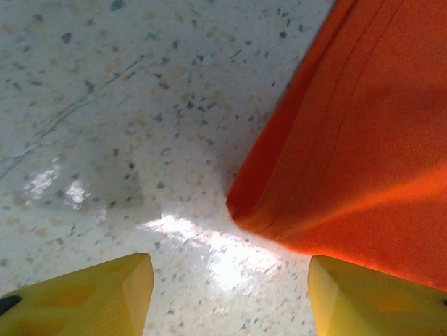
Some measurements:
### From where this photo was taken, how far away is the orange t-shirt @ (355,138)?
Its depth is about 10.9 cm.

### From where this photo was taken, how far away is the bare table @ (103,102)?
Its depth is about 9.5 cm.

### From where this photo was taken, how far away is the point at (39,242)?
Its depth is about 10.8 cm.

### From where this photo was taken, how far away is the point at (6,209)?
Its depth is about 10.2 cm.

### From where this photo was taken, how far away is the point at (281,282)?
Its depth is about 13.2 cm.

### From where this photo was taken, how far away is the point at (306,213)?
Its depth is about 10.6 cm.

